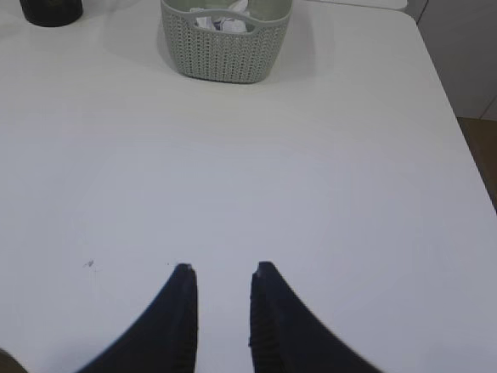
The basket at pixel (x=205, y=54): how far in front of the fingers, along the direction the hand points in meters? Return JSON.
Answer: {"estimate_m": 0.404}
How far should you strafe to line up with the basket in meters? Return JSON. Use signs: + is left.
Answer: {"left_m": 0.013}
What is the up/down distance the TCP must travel in the tool frame to align with the basket in meters? Return JSON. Use signs: + is up.
Answer: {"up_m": 0.013}
